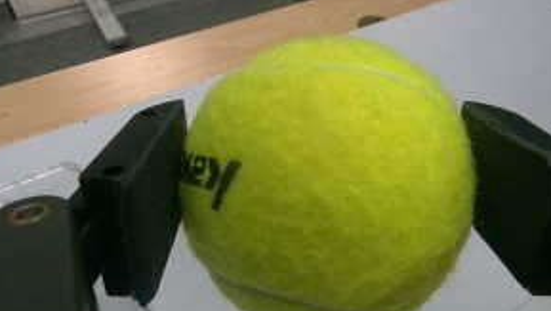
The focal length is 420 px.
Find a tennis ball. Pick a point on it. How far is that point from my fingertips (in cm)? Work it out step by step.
Where the fingertips would meet: pixel (313, 148), depth ≈ 10.8 cm
Tennis ball: pixel (326, 186), depth ≈ 7.9 cm
Forward = object depth - fingertip depth = 7.9 - 10.8 = -2.9 cm
Right of the fingertips ≈ 0.1 cm
Down from the fingertips ≈ 0.8 cm
Distance = sqrt(forward^2 + right^2 + down^2) = sqrt((-2.9)^2 + 0.1^2 + 0.8^2) = 3.0 cm
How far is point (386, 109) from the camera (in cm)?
8.3
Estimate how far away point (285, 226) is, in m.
0.082
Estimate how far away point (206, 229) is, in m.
0.092
